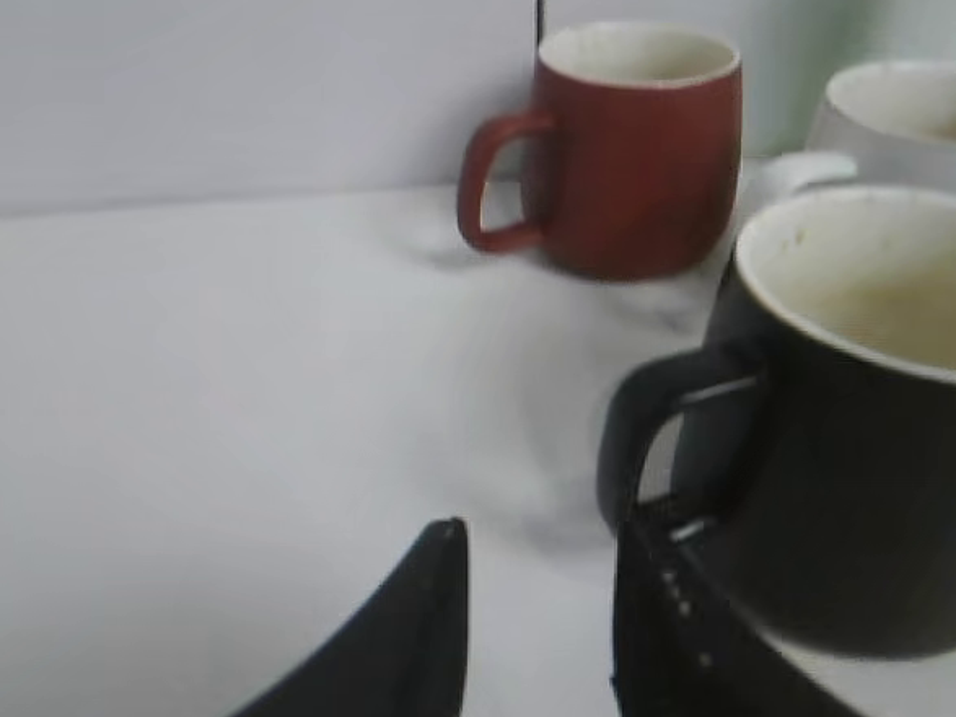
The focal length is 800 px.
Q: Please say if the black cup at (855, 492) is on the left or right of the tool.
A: right
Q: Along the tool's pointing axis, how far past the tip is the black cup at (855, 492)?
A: ~4.5 centimetres
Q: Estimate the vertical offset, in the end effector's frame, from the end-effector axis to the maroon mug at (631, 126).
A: up by 5.2 centimetres
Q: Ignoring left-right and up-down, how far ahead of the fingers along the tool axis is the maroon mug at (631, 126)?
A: ~20.0 centimetres
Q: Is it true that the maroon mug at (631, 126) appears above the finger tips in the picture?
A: yes
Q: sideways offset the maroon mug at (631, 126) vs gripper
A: right by 3.5 centimetres
